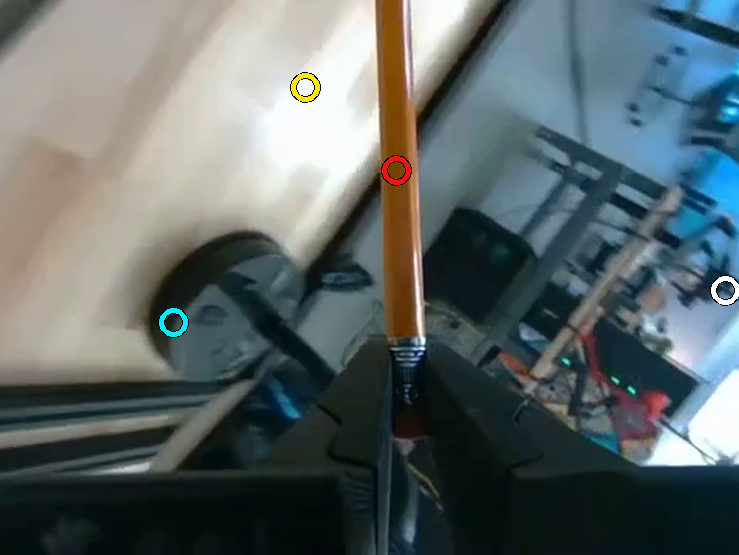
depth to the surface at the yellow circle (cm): 34.0
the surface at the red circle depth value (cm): 10.6
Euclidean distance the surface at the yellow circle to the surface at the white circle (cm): 365.4
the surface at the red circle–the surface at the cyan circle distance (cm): 28.1
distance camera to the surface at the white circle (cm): 316.2
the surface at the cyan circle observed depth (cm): 34.3
